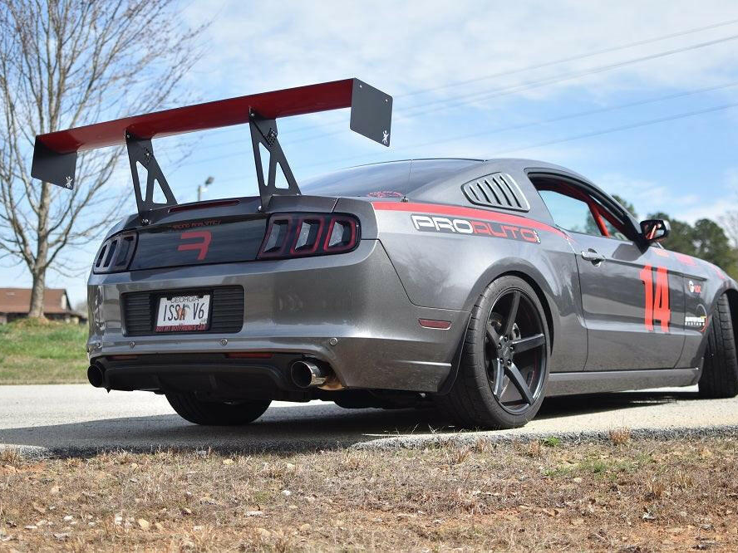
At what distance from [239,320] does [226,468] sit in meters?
0.72

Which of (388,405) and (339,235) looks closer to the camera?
(339,235)

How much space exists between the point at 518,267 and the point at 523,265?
60 millimetres

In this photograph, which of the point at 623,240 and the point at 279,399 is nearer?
the point at 279,399

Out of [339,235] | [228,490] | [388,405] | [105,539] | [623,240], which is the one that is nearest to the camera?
[105,539]

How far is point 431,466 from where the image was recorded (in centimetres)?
368

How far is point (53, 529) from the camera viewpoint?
113 inches

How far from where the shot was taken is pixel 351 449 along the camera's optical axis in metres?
4.09

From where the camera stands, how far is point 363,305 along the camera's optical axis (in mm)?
3991

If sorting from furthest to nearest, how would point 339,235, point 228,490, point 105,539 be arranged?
point 339,235 → point 228,490 → point 105,539

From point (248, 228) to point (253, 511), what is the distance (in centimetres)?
157

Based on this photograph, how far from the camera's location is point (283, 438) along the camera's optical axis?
182 inches

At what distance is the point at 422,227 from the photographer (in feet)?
13.9

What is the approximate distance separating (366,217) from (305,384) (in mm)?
762

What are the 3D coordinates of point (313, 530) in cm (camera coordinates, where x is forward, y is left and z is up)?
(280, 16, -75)

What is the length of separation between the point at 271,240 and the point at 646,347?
8.95 ft

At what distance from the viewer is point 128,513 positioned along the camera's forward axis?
3001mm

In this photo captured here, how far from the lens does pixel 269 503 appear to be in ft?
10.2

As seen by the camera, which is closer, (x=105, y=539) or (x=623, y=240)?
(x=105, y=539)

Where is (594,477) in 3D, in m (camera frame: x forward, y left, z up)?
(3.39, -0.81, -0.72)

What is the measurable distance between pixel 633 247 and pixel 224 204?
274 centimetres

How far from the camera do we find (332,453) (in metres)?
3.98

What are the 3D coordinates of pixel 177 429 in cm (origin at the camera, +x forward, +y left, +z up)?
(531, 107, -86)
